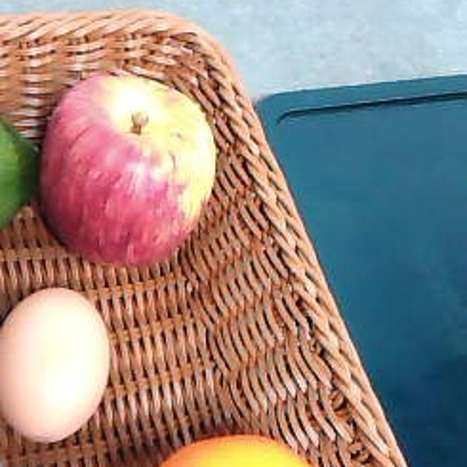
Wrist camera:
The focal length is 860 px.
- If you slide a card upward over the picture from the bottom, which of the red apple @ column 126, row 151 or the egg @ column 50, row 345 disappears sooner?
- the egg
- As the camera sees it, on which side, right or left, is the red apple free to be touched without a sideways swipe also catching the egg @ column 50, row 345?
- right
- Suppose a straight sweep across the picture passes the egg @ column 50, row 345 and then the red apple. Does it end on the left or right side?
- right
